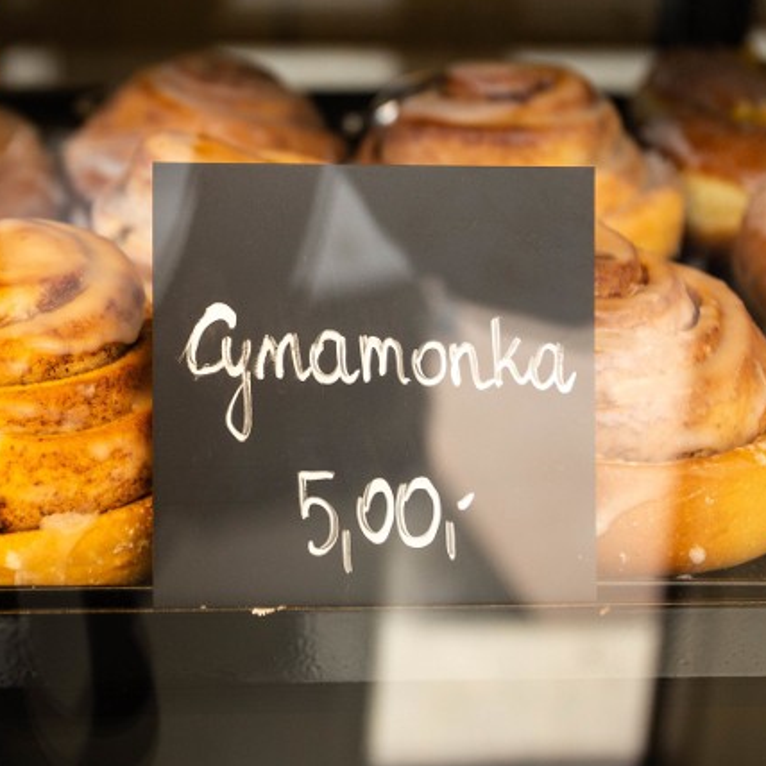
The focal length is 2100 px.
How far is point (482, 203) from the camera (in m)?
0.476
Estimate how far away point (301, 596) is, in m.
0.481
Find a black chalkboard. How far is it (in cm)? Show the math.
Location: (373, 383)
Edge pixels: (340, 165), (405, 602)
Apparent size = sqrt((405 - 340)^2 + (602 - 165)^2) = 442 px
True size ≈ 10.0 cm
Distance = focal length * true size / apparent size = 2100 * 10.0 / 442 = 47.5 cm
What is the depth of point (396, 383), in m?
0.475
